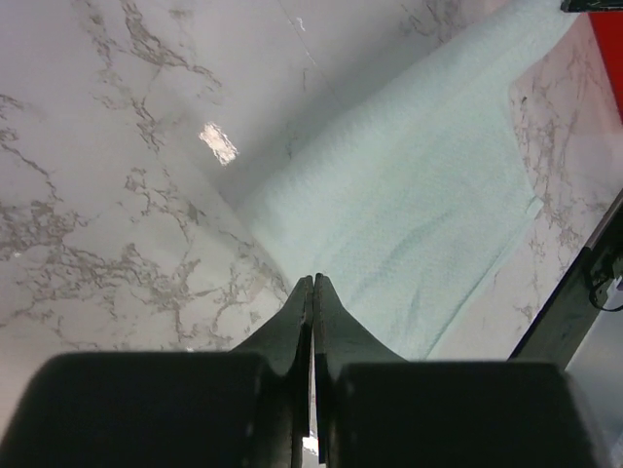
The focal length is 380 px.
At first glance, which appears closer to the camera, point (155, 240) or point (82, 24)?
point (82, 24)

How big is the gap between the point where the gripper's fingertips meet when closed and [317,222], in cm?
9.7

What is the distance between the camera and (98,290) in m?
0.185

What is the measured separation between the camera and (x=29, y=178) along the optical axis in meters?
0.162

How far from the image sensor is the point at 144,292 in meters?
0.197

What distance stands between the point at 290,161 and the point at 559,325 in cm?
41.9

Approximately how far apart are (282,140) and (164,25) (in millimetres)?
81

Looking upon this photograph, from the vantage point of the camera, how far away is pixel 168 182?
0.630 ft

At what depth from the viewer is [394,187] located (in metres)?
0.272

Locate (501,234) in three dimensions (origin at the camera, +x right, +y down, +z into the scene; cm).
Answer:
(17.4, -0.1, 35.9)

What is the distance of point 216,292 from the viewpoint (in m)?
0.219

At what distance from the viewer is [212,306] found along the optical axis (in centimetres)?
21.9

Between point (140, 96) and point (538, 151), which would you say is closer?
point (140, 96)

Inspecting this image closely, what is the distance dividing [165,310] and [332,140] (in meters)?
0.137

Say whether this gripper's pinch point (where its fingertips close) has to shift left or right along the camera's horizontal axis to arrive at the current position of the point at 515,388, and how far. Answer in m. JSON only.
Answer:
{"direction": "right", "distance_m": 0.018}

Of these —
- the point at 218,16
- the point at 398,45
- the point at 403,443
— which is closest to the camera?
the point at 403,443

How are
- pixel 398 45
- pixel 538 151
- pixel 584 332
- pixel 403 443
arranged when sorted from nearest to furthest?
1. pixel 403 443
2. pixel 398 45
3. pixel 538 151
4. pixel 584 332

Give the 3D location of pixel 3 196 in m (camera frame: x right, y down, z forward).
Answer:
(-0.132, -0.016, 0.158)

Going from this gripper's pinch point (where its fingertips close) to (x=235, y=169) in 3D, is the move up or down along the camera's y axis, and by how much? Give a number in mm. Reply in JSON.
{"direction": "up", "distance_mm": 55}

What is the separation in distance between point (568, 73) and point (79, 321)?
1.471 feet

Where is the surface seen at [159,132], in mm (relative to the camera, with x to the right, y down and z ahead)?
(-77, -50, 185)

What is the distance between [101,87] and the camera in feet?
0.554

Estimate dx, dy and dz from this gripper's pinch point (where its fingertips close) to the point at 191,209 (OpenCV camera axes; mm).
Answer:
(-65, -33, 52)

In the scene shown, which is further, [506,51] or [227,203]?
[506,51]

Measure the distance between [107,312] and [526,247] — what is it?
37.7 cm

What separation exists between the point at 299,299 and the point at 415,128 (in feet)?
0.628

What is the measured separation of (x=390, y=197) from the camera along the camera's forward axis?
272mm
